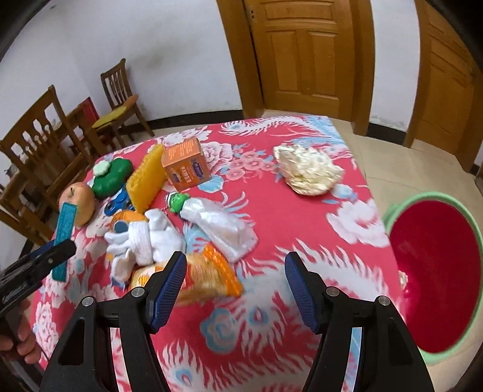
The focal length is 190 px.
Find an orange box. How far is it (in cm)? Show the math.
Pixel: (186, 166)
Edges: (165, 172), (205, 157)
Size in the image = sqrt((205 - 165)^2 + (172 - 157)^2) = 43 px
Physical size: about 5.0 cm
Depth = focal length * physical size / size in the image = 190 * 5.0 / 43 = 22.1 cm
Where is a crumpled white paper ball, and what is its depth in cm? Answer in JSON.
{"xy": [308, 169], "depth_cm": 17.0}
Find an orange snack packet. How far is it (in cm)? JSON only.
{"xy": [211, 271], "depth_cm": 14.3}
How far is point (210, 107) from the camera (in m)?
1.425
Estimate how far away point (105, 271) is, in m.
0.179
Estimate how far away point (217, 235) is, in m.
0.156
